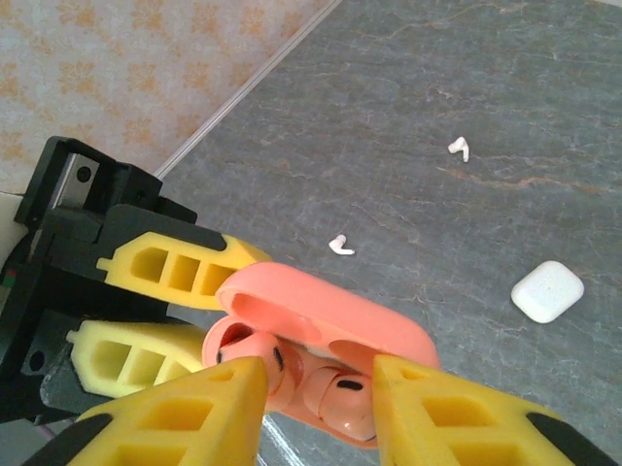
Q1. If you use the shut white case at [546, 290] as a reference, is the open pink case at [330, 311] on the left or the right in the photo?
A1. Left

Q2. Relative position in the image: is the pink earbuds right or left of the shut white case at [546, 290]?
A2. Left

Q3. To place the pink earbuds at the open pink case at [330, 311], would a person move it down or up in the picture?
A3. Up

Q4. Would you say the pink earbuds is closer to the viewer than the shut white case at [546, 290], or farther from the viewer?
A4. Closer

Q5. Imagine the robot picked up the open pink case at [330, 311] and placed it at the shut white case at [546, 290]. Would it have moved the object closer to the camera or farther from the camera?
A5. Farther

